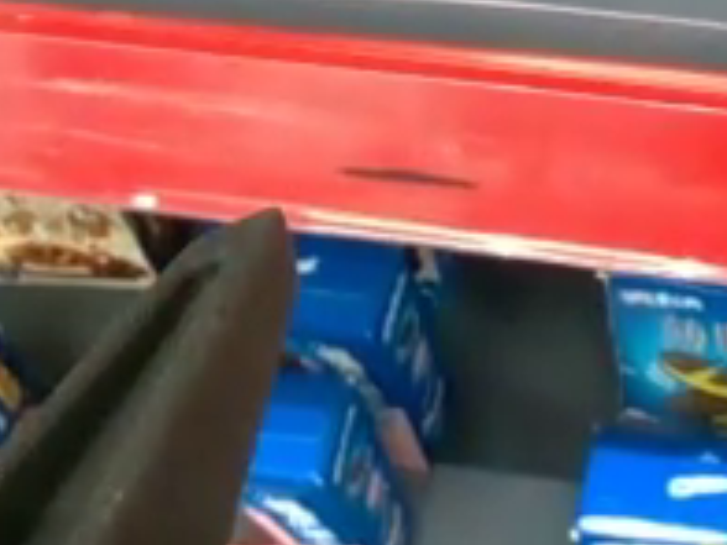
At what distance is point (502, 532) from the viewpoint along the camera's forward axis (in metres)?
0.591

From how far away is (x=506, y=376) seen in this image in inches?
25.27

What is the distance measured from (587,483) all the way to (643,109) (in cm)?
28.5

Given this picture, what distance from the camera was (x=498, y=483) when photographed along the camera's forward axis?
60.5 cm

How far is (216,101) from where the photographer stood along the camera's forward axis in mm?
243

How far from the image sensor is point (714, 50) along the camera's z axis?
0.667 ft

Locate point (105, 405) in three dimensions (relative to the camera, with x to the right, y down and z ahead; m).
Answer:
(-0.019, 0.011, 0.103)

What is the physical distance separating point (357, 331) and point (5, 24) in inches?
11.76

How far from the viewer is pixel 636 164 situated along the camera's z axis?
0.215m

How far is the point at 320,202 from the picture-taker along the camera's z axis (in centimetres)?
24.9

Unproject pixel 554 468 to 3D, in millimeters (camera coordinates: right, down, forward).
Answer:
(96, 99, 606)

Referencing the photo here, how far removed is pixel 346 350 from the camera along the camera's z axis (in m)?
0.537

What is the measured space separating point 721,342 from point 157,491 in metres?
0.456

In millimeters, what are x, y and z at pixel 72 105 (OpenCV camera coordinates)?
(-54, -32, 258)

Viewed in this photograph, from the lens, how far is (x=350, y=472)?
514 mm

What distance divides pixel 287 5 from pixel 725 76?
83 millimetres
